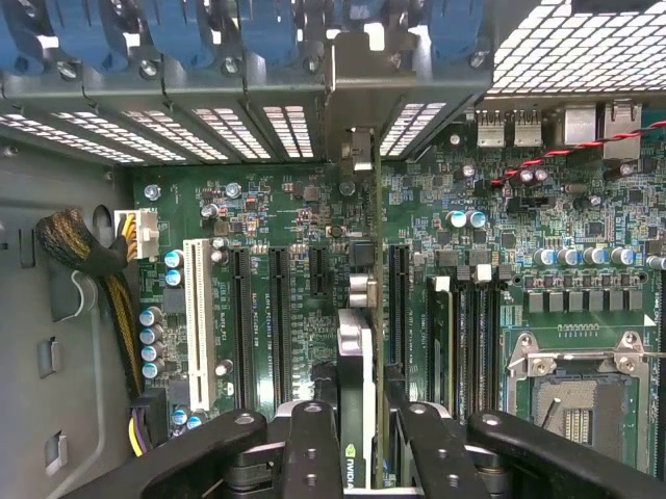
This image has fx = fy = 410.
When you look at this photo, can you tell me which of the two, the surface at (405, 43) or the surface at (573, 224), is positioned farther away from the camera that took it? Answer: The surface at (573, 224).
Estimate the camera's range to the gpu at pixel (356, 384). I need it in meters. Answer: Its depth is about 0.131 m.
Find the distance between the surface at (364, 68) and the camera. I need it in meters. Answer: Close to 0.101 m.
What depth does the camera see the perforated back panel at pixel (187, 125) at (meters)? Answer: Depth: 0.130 m.
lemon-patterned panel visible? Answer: No
